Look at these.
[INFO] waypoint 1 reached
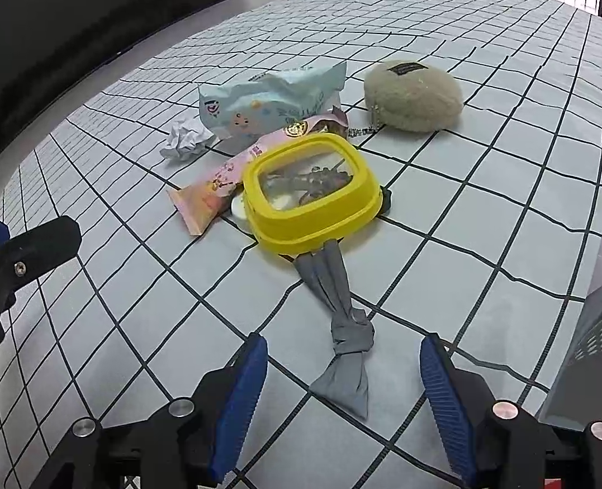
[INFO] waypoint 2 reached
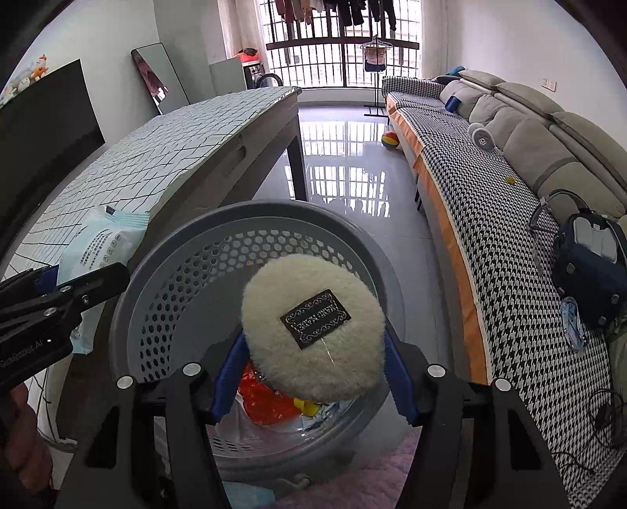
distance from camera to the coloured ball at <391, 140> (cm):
184.3
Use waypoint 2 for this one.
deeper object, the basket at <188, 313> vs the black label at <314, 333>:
basket
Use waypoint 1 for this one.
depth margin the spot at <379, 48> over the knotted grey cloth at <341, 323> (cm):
20.8
